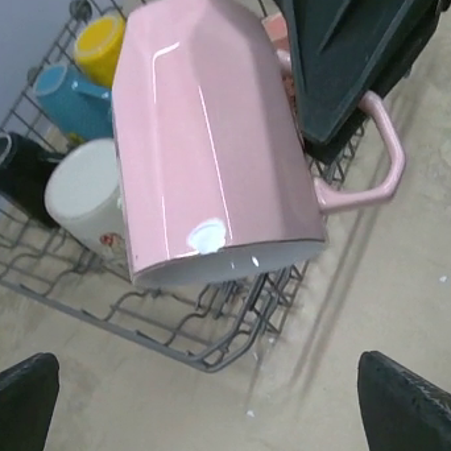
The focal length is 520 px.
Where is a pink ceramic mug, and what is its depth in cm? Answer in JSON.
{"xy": [223, 202], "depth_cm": 17.9}
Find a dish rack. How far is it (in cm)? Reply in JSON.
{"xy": [203, 327], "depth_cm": 52.9}
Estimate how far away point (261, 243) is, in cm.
18.3
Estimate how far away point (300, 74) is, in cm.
19.6
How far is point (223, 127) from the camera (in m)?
0.185
